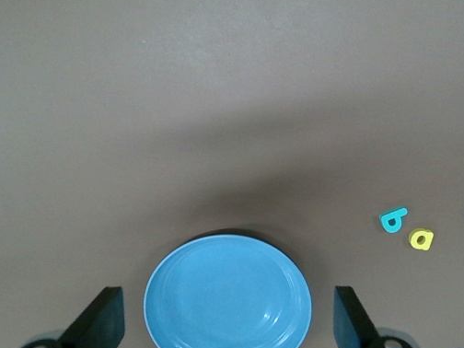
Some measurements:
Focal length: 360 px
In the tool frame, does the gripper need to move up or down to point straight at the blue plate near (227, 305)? Move down.
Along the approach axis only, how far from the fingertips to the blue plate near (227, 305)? 26.3 centimetres ahead.
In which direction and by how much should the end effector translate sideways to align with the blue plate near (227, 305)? That's 2.0 centimetres to the left.
